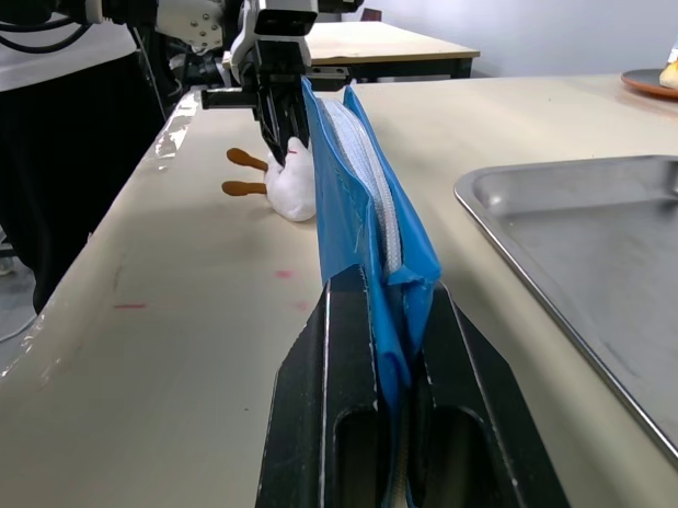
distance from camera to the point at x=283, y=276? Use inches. 9.8 inches
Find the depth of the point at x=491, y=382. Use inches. 2.5 inches
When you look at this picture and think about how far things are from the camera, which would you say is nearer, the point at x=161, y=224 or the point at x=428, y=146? the point at x=161, y=224
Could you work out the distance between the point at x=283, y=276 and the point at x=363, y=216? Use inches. 6.5 inches
